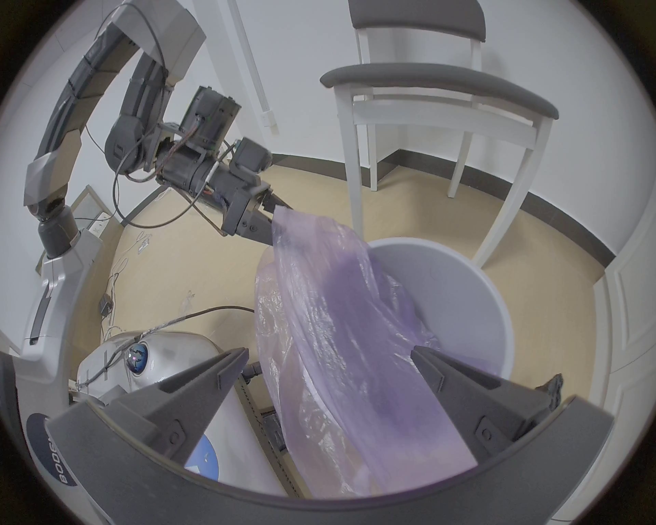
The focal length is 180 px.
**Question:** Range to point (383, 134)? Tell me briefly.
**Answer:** About 601 millimeters from the camera.

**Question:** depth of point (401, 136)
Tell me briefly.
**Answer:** 703 millimeters.

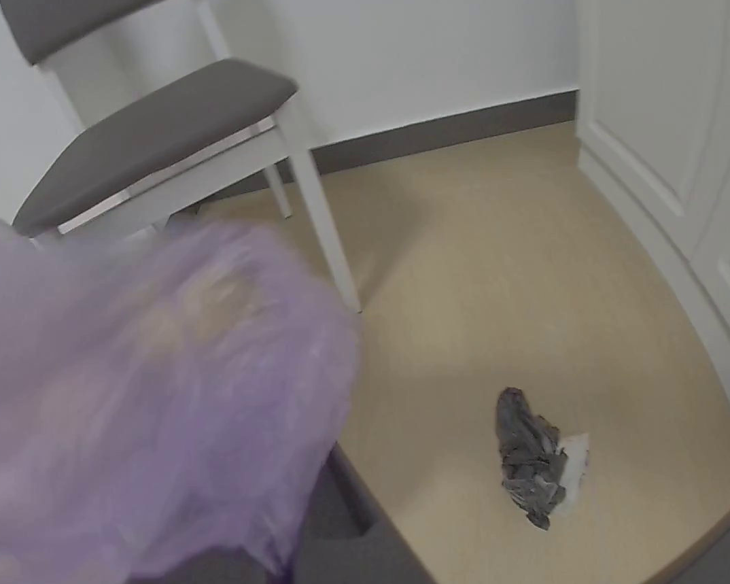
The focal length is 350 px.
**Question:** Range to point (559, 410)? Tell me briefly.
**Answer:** About 499 millimeters from the camera.

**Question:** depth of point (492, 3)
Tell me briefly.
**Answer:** 656 millimeters.

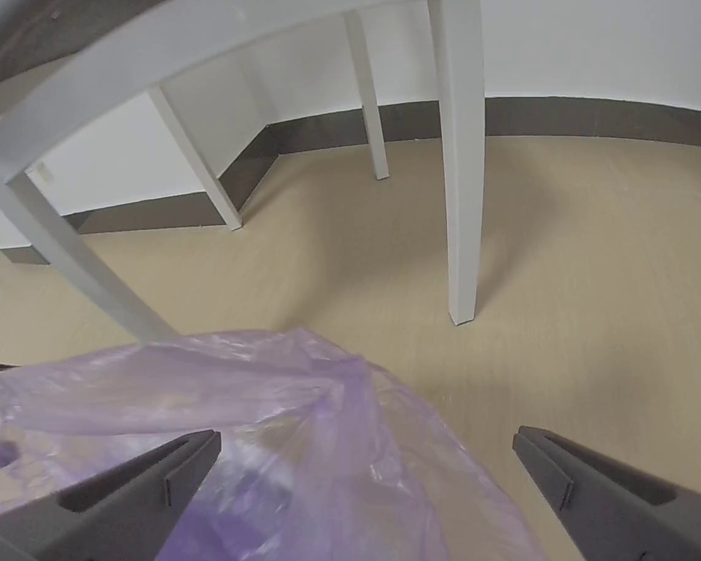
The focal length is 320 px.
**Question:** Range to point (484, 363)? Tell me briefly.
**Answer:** About 354 millimeters from the camera.

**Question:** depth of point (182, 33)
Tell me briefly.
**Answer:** 131 millimeters.

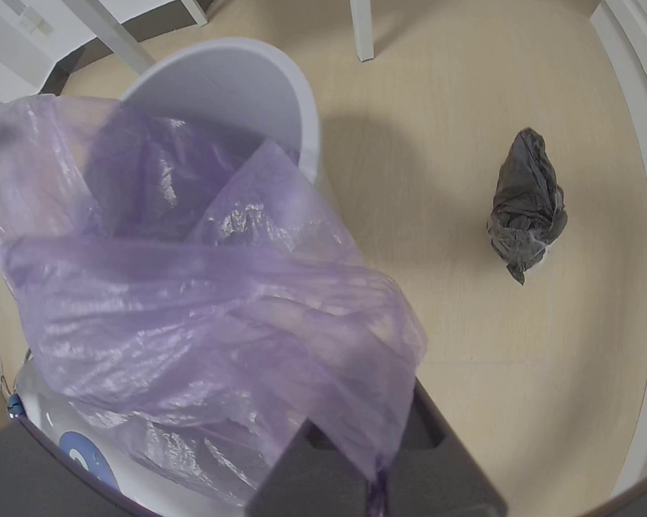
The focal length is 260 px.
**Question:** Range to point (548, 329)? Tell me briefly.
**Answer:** About 285 millimeters from the camera.

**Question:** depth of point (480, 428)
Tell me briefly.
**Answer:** 302 millimeters.

